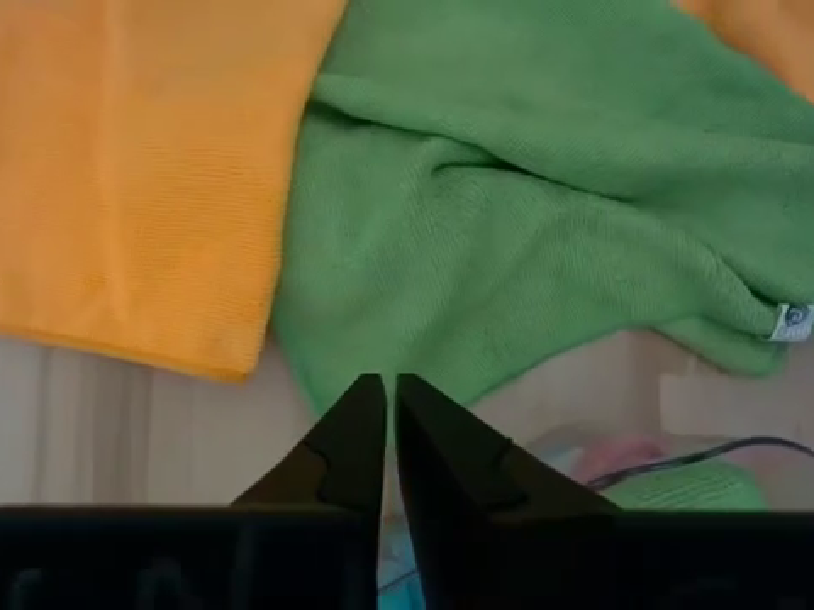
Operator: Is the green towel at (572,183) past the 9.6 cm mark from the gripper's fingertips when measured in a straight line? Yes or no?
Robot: yes
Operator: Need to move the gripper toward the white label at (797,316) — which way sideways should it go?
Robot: right
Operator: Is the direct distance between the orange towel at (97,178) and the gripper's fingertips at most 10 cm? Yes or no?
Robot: no
